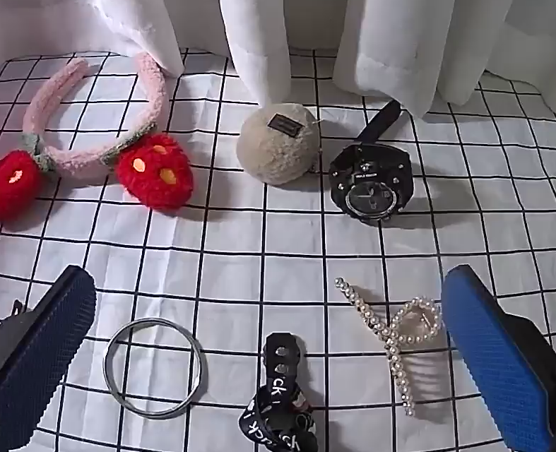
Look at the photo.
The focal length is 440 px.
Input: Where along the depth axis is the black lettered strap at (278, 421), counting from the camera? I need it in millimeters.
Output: That's 257 millimeters.
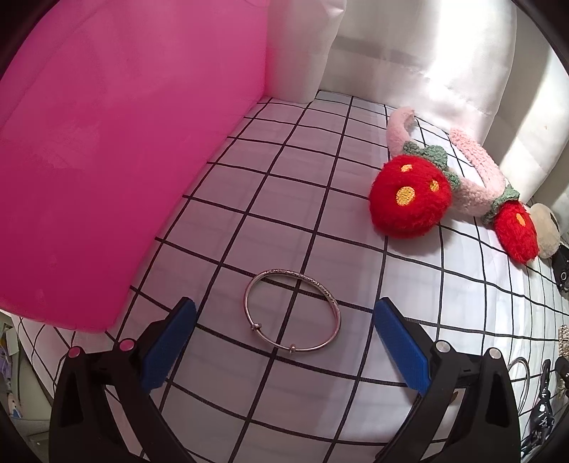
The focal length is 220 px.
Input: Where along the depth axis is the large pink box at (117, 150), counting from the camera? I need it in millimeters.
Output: That's 73 millimeters.
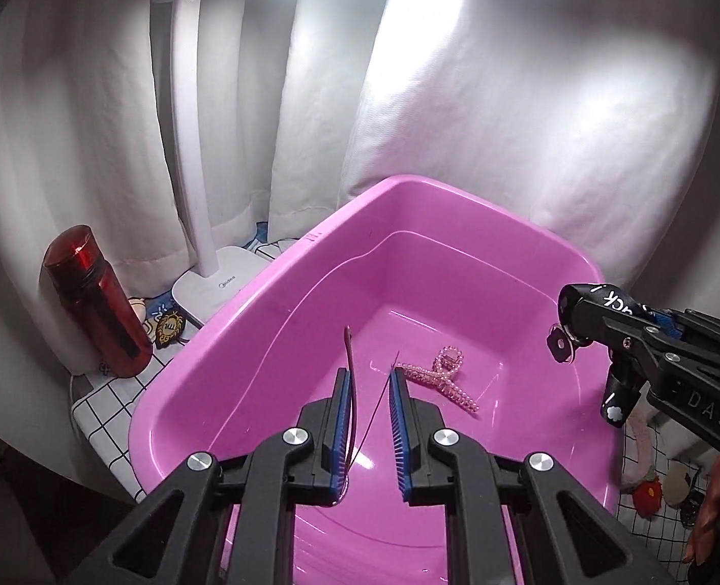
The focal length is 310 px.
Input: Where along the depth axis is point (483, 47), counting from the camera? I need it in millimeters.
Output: That's 219 millimeters.
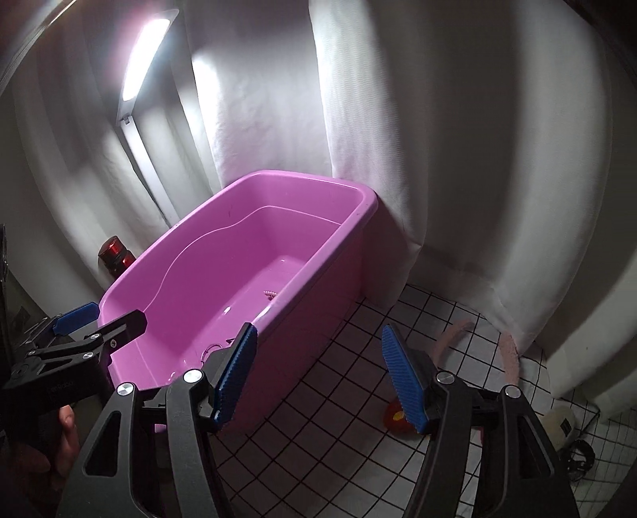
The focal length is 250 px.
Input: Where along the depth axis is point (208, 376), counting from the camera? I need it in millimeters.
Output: That's 77 millimeters.
